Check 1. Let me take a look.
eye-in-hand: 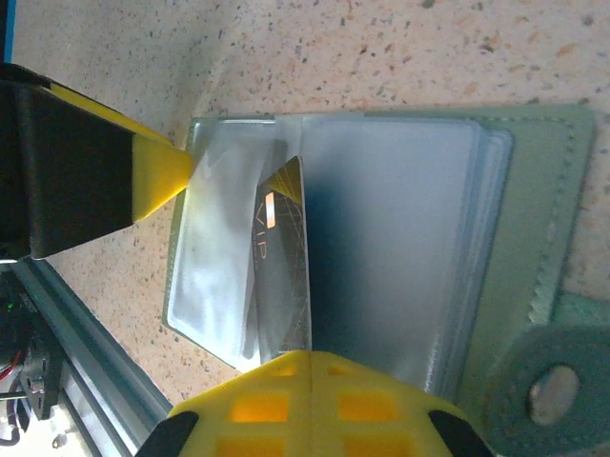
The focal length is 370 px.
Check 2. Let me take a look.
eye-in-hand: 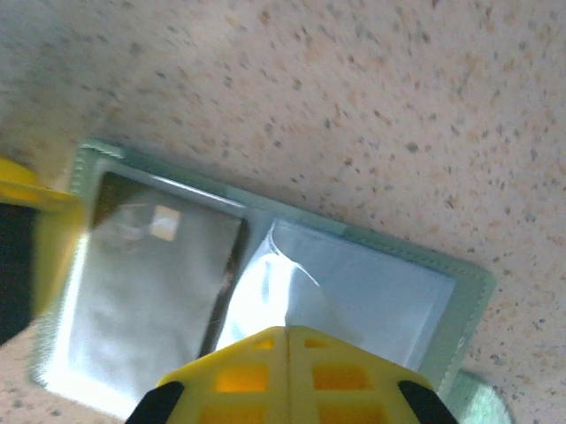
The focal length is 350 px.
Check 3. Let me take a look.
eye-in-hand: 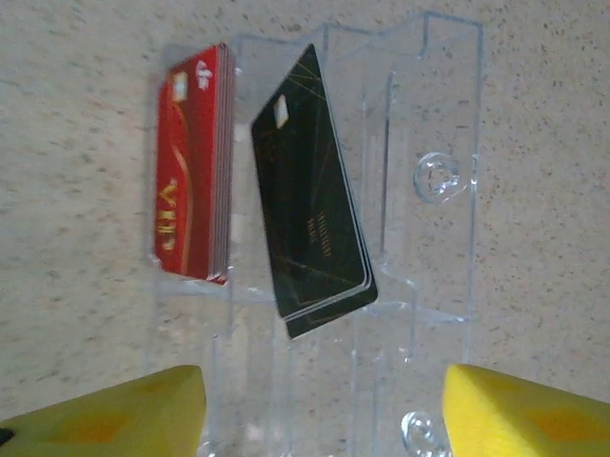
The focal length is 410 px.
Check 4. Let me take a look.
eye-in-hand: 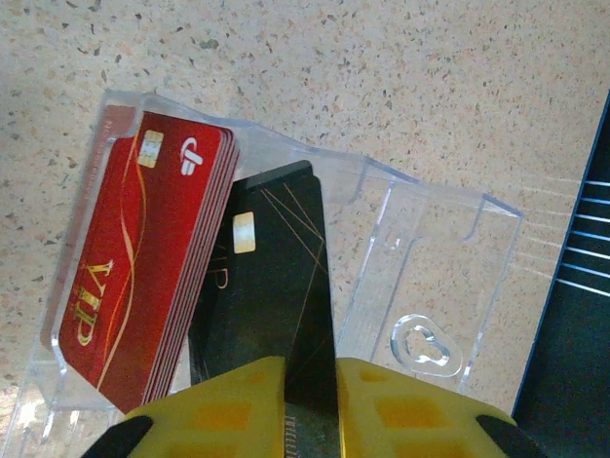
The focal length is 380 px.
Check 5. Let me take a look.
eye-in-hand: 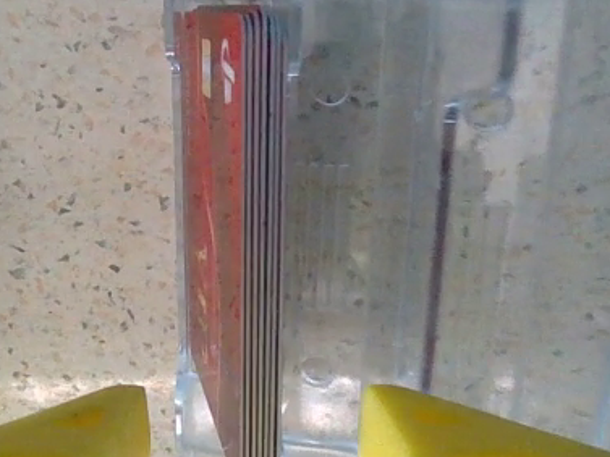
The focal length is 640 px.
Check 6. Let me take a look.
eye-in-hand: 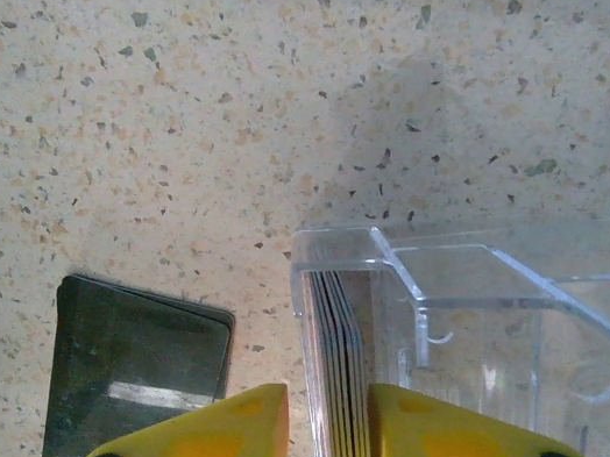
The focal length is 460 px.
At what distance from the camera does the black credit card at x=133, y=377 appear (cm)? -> 14.7
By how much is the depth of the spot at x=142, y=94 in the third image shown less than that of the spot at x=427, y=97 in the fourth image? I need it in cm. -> 3.4
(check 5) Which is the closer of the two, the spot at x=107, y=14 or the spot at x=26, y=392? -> spot at x=107, y=14
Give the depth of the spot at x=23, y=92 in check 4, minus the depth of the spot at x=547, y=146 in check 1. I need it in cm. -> 3.4
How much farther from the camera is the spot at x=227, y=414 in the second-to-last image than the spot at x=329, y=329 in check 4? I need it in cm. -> 3.0
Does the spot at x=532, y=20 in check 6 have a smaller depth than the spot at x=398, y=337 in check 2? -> Yes
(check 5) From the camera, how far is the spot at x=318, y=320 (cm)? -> 16.4
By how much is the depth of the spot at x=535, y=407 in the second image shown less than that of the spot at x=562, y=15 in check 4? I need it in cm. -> 15.4
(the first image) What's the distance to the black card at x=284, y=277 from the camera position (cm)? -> 10.8
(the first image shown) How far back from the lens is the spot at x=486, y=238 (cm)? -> 8.9
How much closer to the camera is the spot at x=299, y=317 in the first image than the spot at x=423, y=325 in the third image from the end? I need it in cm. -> 17.5
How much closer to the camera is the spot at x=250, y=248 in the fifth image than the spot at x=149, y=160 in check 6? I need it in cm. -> 2.5
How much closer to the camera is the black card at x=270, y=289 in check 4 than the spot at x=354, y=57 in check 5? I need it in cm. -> 4.4
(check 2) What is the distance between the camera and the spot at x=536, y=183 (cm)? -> 12.2
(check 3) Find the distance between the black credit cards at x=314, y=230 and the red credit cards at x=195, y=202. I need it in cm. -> 5.1
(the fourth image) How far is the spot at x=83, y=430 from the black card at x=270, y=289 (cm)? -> 11.6
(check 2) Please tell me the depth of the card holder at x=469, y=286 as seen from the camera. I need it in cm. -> 12.8
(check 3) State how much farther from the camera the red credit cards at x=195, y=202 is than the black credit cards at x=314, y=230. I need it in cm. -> 2.2
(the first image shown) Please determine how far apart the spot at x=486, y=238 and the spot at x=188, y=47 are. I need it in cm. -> 17.6
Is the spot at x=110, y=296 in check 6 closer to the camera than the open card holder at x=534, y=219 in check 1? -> No
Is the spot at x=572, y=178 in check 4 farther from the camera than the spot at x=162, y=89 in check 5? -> Yes
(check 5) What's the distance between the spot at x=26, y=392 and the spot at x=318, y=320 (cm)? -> 8.7
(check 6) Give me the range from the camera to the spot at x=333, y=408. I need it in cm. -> 9.0
